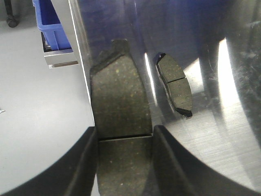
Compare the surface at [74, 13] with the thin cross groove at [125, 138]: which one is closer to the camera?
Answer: Closer: the thin cross groove at [125, 138]
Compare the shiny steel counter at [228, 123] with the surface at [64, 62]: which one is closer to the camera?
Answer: Closer: the shiny steel counter at [228, 123]
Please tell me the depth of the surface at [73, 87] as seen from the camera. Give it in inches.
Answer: Estimated at 48.0 inches.
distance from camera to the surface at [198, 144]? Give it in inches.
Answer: It's about 11.7 inches away.
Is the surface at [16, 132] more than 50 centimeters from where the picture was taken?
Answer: yes
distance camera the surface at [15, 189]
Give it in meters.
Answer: 0.060 meters or so.
